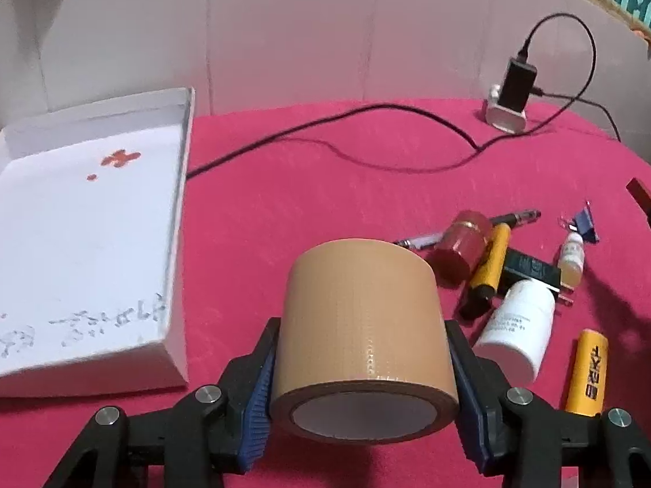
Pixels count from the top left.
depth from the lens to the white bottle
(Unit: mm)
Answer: Around 158 mm.
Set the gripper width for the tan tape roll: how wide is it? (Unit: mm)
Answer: About 46 mm, judging by the image.
